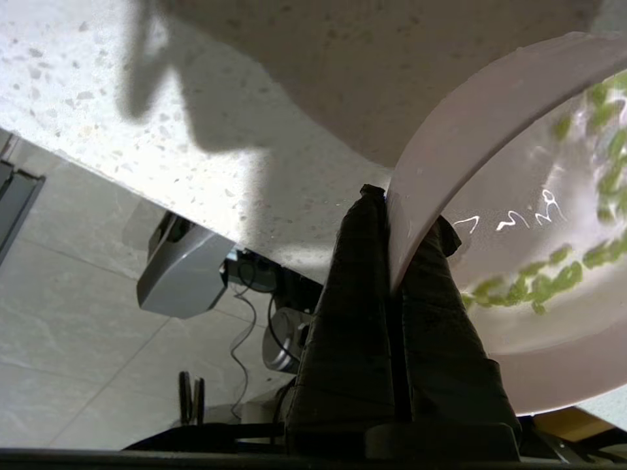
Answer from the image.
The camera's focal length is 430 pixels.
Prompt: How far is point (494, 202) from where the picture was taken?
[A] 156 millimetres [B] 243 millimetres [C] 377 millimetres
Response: A

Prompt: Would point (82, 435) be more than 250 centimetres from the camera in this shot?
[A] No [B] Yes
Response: A

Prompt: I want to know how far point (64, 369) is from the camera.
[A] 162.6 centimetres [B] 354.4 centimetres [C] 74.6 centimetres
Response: A

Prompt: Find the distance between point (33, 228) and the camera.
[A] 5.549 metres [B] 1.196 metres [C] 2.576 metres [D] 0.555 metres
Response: B

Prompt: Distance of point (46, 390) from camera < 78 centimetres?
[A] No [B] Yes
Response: A

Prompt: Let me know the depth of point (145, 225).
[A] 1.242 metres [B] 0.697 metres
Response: A

